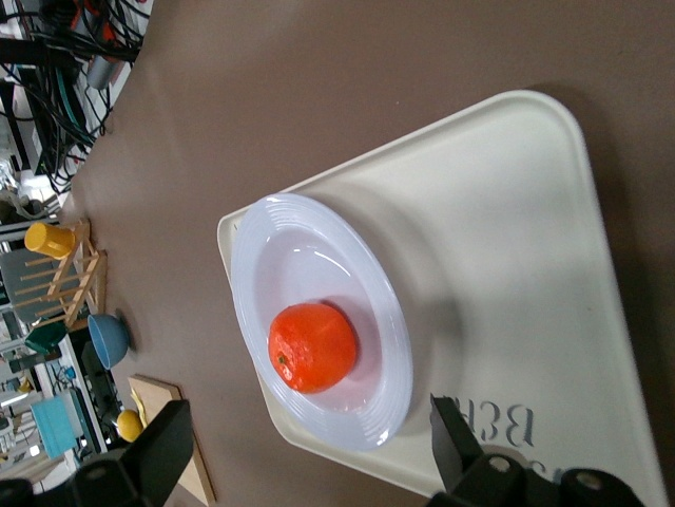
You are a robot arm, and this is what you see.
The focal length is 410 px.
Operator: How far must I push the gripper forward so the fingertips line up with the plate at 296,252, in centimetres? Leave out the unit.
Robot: 22.4
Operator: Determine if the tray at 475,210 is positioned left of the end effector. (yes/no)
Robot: no
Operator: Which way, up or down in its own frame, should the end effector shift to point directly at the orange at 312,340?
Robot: down
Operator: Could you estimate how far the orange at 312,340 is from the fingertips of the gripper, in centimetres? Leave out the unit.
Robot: 14.9
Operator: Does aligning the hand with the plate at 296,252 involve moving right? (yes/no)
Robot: no
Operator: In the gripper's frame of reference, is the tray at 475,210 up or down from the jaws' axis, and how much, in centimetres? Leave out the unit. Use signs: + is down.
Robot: -7.7
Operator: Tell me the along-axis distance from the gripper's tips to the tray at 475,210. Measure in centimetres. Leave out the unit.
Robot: 8.6
